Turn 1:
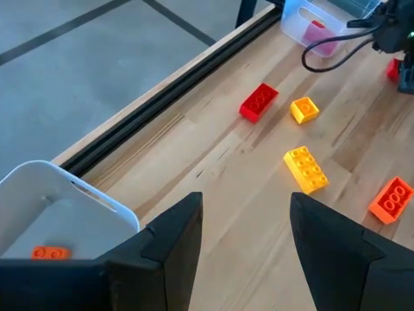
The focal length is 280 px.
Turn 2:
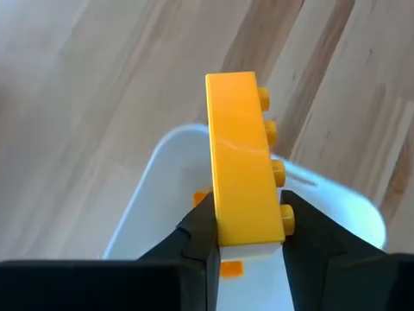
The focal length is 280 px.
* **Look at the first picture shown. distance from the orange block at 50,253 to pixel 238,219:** 21.4 centimeters
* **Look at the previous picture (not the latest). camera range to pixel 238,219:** 35.6 centimeters
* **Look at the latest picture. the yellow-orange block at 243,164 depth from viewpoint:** 9.0 centimeters
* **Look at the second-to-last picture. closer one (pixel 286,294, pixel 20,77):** pixel 286,294
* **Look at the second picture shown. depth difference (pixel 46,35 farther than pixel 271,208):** 17.6 centimeters
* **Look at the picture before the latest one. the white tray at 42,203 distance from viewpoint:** 33.1 centimeters
